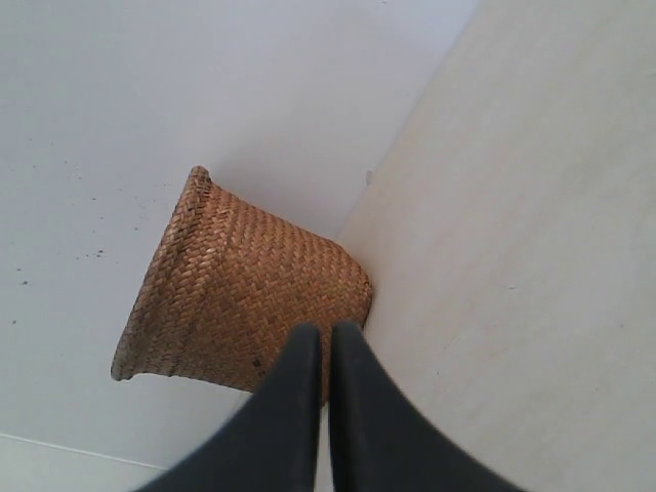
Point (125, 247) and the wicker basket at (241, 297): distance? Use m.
0.347

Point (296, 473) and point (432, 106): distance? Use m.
0.604

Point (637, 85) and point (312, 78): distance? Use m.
0.393

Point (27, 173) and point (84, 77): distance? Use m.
0.175

